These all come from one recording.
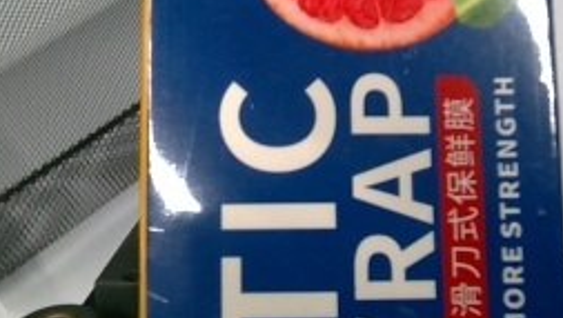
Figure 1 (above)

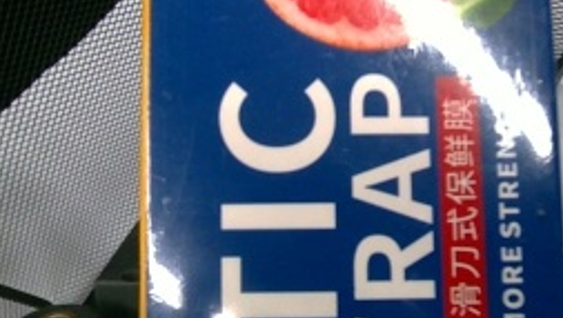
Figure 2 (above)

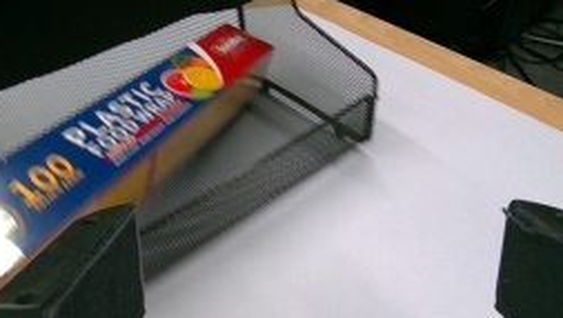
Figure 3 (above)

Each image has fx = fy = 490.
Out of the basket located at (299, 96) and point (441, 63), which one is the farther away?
Point (441, 63)
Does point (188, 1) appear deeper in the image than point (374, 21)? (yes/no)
No
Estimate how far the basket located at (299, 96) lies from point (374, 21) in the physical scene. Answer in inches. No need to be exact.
9 inches
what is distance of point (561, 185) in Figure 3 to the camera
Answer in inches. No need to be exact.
15 inches
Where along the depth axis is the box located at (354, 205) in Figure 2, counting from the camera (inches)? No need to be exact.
3 inches
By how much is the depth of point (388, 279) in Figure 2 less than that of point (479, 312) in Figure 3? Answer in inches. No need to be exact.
9 inches
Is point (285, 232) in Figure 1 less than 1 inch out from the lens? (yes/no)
No
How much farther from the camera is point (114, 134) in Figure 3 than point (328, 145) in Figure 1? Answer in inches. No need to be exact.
9 inches
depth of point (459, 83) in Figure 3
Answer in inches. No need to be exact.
19 inches
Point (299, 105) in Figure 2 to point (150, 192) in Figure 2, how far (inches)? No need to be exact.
1 inch
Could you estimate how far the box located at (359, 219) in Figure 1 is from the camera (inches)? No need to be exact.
3 inches
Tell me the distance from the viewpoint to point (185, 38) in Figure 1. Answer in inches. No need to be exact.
3 inches
